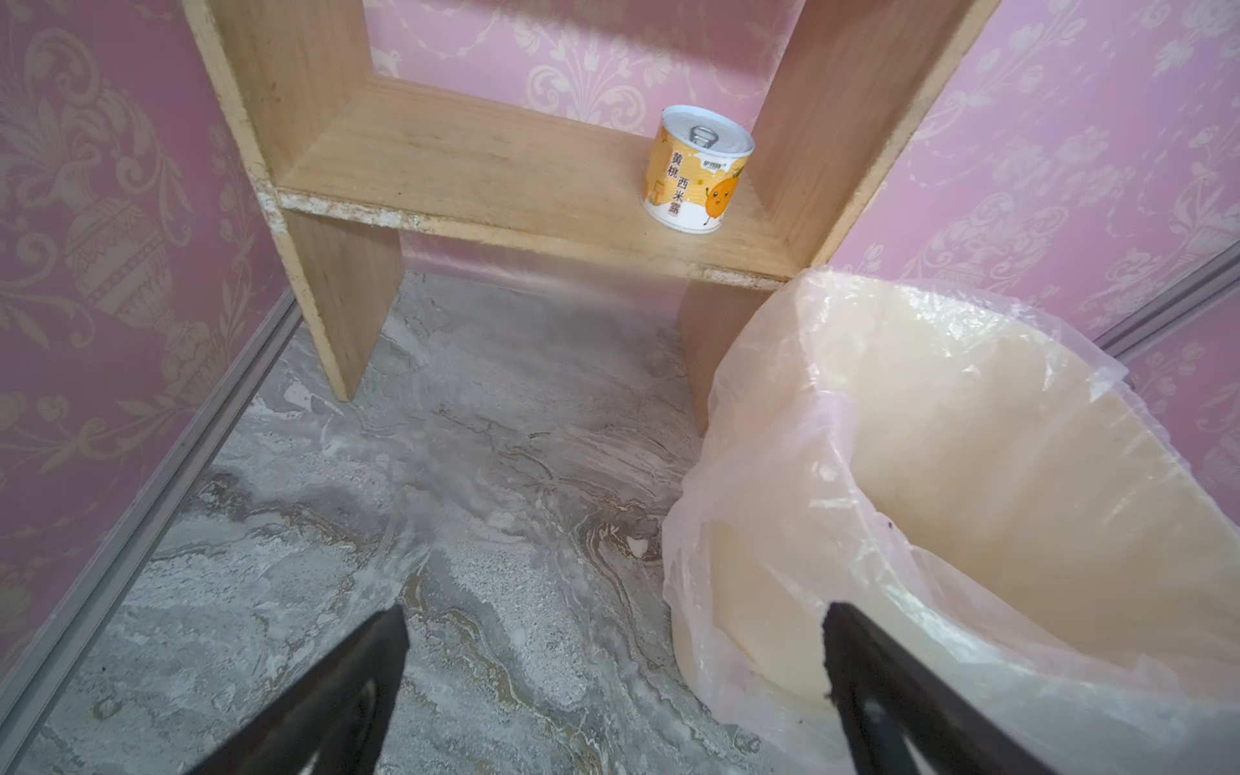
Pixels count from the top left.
Against the bag seen at (940, 472), is the tin seen at (704, 146) positioned right or left in this shot?
Options: right | left

left

To get to the tin seen at (704, 146), does the bag seen at (940, 472) need to travel up or down in the frame?
Options: up | down

up

Is the tin seen at (704, 146) wider than 40 mm in width?
Options: No | Yes

Yes

